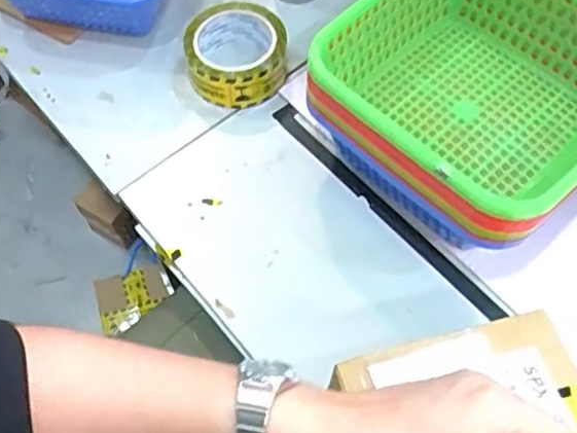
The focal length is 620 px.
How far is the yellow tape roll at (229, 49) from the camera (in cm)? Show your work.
Edges: (235, 2), (235, 109)
True span ≈ 11.5 cm
Apparent span = 109 - 2 = 107 px
Distance from the camera = focal length × true span / apparent span = 620 × 11.5 / 107 = 66.6 cm
